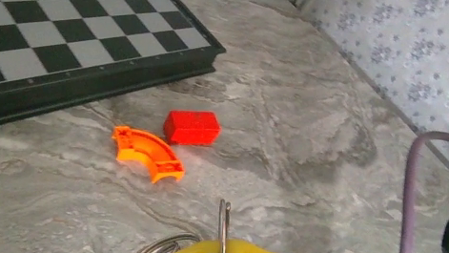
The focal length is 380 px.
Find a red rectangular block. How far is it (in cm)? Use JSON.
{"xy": [186, 127], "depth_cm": 43.2}
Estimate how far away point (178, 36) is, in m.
0.524
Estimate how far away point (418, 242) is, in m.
0.513
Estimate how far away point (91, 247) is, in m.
0.329
